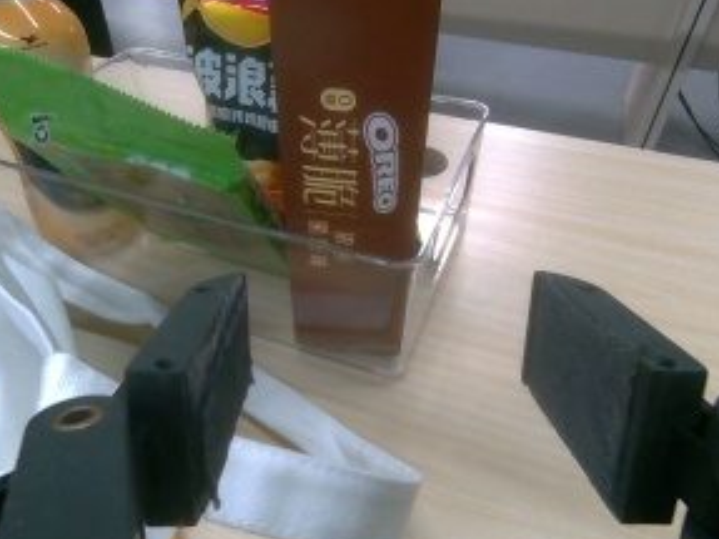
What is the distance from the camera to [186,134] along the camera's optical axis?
18.3 centimetres

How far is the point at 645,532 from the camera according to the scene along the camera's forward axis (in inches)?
8.45

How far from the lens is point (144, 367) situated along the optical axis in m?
0.07

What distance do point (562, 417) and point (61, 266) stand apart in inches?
11.00

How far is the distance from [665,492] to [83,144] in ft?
0.70

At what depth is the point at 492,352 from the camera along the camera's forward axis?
11.16 inches

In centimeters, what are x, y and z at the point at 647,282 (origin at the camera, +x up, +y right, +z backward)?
(-0.7, 17.0, -32.6)

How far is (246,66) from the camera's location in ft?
0.81

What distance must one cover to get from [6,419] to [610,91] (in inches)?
87.82

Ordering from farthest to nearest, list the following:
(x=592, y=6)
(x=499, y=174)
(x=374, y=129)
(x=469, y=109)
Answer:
(x=592, y=6) > (x=499, y=174) > (x=469, y=109) > (x=374, y=129)

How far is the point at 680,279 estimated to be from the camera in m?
0.33

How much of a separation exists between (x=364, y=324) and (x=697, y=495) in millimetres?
185

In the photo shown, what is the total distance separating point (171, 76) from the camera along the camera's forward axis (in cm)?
39.1

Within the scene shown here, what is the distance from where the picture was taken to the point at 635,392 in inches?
2.83

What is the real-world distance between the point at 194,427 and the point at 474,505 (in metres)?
0.18

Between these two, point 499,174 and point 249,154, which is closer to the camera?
point 249,154

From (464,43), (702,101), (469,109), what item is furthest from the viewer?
(464,43)

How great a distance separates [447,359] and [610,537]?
103 millimetres

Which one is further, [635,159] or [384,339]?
[635,159]

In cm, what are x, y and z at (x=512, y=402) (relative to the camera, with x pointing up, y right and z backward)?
(-6.3, 7.3, -26.1)

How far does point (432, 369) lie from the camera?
0.28 m

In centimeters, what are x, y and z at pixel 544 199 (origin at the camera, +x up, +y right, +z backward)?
(4.9, 12.9, -38.6)

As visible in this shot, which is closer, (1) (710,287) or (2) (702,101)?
(1) (710,287)
